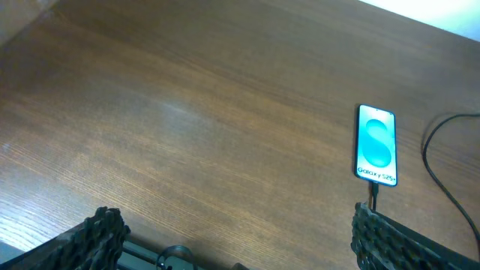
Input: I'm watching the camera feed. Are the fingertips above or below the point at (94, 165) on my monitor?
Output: below
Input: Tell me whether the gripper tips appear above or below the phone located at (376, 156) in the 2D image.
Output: below
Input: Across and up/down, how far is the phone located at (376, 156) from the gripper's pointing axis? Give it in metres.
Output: 0.248 right; 0.157 down
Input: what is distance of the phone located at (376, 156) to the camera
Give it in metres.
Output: 0.443
